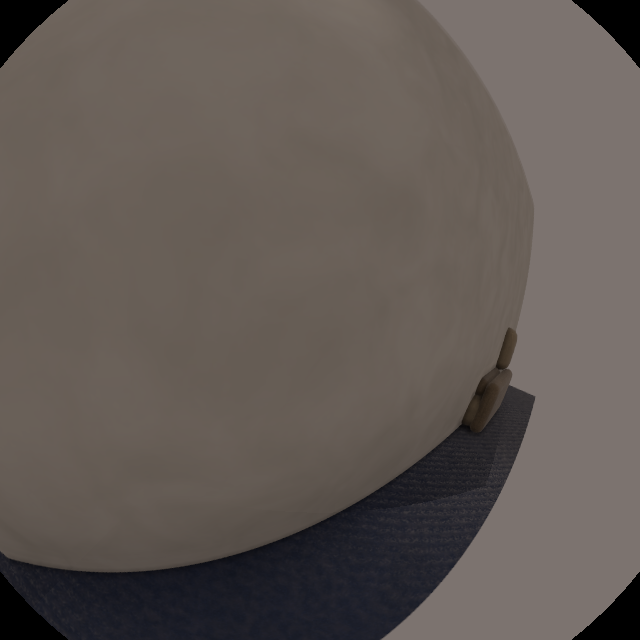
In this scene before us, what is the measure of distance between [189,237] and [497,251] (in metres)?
1.659

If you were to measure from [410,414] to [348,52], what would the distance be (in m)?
1.353

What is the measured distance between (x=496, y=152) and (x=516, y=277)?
4.364 feet

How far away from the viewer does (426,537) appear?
2.601ft

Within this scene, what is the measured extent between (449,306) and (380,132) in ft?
2.414

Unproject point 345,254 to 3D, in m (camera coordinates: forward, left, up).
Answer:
(0.544, -0.058, 0.149)

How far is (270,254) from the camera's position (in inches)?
17.36

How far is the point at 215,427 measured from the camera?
1.530 feet

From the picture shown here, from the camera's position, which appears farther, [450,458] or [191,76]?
[450,458]

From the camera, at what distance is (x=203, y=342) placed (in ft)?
1.345

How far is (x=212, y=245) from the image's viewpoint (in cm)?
37.4

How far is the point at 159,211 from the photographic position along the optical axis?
30.3 centimetres

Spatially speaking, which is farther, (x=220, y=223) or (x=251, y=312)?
(x=251, y=312)

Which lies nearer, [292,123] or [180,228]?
[180,228]

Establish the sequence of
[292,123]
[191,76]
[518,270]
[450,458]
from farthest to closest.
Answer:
[518,270], [450,458], [292,123], [191,76]

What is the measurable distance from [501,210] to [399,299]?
1251mm

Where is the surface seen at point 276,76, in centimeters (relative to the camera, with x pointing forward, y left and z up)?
(31.4, 8.8, 49.1)

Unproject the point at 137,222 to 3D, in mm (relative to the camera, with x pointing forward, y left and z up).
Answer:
(287, 285, 152)

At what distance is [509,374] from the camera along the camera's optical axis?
1.954 m

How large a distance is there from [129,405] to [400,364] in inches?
31.38

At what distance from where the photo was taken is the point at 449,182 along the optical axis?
73.4 cm

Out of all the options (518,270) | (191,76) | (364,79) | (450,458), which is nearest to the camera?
(191,76)

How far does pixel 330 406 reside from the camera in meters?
0.662
